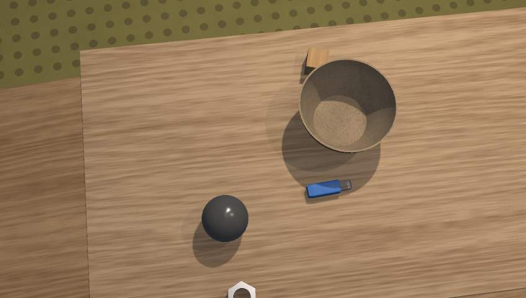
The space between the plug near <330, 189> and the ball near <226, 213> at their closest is 0.08 m.
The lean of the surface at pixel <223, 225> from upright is 65 degrees.
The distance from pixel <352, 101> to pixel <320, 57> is 0.07 m.
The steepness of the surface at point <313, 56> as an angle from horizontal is 0 degrees.
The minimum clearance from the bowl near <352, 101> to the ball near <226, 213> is 0.12 m.
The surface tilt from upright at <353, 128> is 90 degrees.
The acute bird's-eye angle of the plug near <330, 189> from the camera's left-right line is 11 degrees.
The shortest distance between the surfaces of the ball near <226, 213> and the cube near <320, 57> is 0.20 m.
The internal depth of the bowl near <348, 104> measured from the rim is 0.06 m.
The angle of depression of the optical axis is 74 degrees.
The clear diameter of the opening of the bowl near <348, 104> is 0.12 m.
